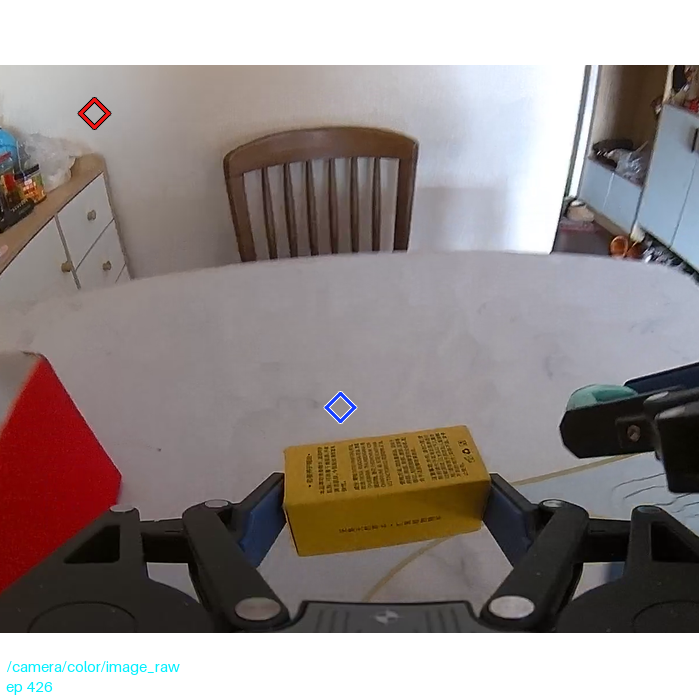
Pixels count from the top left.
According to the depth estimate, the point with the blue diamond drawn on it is 30.2 centimeters from the camera.
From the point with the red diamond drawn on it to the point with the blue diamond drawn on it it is 102.8 centimeters.
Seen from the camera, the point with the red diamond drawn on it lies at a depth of 81.6 centimeters.
